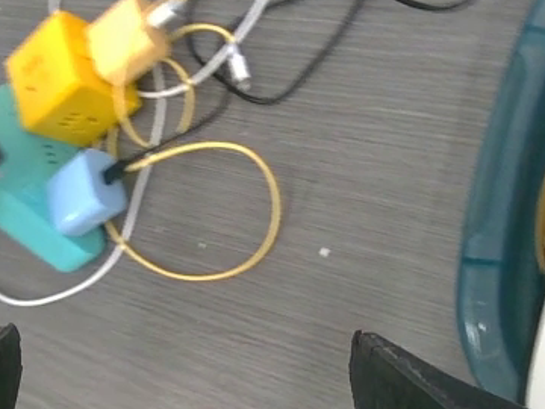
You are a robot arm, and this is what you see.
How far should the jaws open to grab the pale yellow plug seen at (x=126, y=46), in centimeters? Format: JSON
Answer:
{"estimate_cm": 4.3}
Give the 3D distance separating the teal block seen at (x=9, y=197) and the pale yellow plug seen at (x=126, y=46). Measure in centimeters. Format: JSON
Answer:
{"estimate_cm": 11.8}
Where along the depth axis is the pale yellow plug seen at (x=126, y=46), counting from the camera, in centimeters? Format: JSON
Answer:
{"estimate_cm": 36.8}
